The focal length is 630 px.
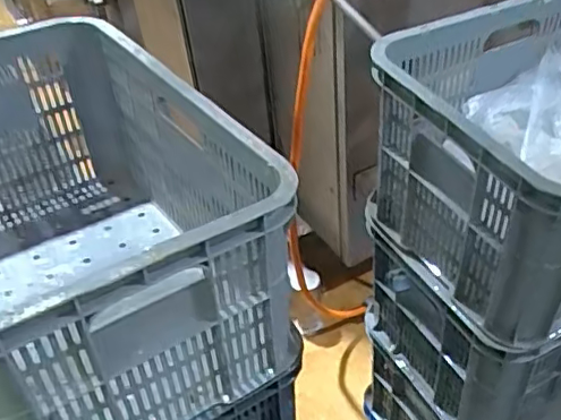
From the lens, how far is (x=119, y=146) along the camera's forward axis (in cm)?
103.7

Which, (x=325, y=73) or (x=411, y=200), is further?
(x=325, y=73)

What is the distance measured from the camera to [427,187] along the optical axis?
804 millimetres

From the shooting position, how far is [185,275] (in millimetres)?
581

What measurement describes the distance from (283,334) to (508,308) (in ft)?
0.888

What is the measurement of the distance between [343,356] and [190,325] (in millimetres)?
1163

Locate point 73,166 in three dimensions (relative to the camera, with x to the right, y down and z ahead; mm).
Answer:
(-321, -64, 1061)

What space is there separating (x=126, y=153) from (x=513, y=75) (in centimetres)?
61.4

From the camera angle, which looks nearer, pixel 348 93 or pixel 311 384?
pixel 348 93

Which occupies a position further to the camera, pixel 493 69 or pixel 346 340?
pixel 346 340

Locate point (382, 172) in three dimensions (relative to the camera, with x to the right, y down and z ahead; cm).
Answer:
(14.3, -5.2, 88.7)

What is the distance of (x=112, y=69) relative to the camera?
902 mm

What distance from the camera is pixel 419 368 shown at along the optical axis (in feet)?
3.331

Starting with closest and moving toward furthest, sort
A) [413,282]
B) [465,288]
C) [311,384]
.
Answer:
[465,288]
[413,282]
[311,384]

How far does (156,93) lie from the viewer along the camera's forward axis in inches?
33.25

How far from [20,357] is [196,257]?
0.159m

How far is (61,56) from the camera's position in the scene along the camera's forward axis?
37.32 inches

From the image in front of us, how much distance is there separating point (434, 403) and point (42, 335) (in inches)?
26.61

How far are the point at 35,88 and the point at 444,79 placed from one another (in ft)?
1.911

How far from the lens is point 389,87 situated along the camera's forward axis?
79.7 cm

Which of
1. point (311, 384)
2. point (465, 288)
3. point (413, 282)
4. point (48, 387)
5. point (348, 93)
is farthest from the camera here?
point (311, 384)

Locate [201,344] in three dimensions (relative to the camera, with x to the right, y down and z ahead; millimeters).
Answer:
(-80, 138, 653)

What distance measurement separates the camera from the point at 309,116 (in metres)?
1.570
